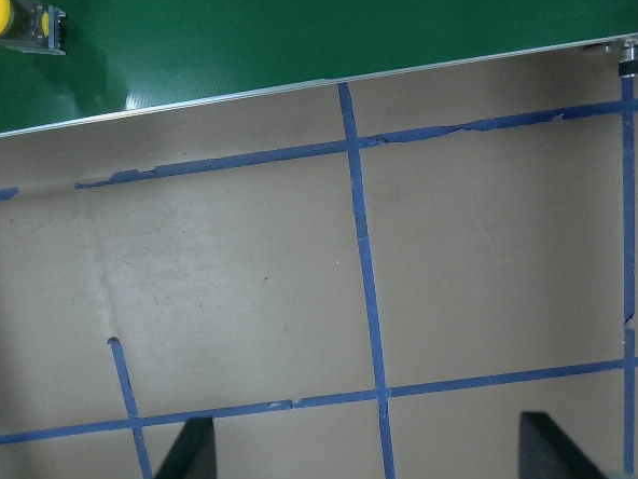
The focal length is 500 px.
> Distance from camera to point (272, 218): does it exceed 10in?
Yes.
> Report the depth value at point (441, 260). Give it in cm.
45.2cm.
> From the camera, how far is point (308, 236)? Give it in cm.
44.9cm.
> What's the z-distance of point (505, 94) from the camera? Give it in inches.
16.5in.
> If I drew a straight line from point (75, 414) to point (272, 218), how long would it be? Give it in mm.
276mm.
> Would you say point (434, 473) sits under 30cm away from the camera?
No.
